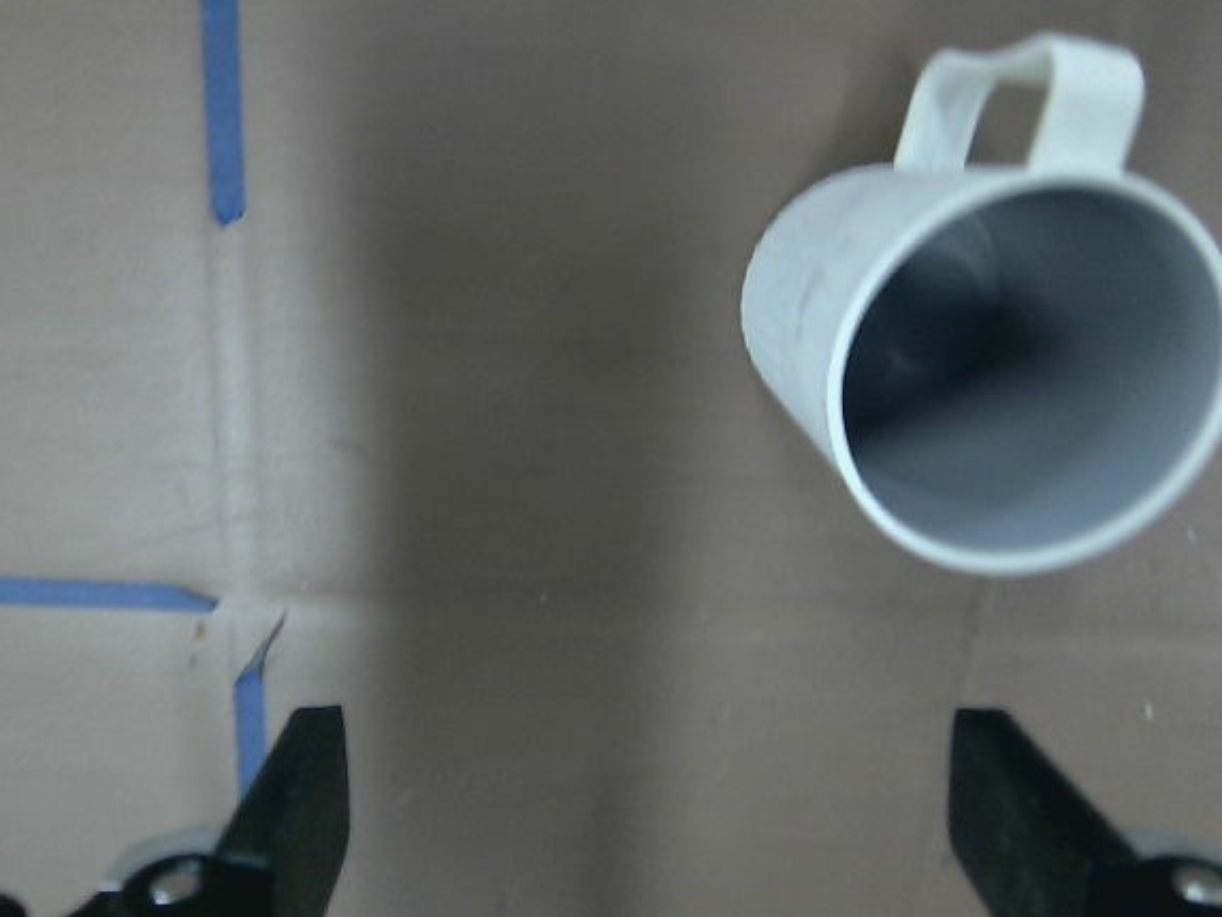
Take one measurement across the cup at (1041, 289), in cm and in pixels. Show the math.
Real size: about 9.1 cm
Edge pixels: (824, 456), (1168, 192)
Apparent size = sqrt((1168 - 824)^2 + (456 - 192)^2) = 434 px
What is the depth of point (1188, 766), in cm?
35.6
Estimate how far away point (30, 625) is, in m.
0.33
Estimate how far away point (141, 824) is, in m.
0.35
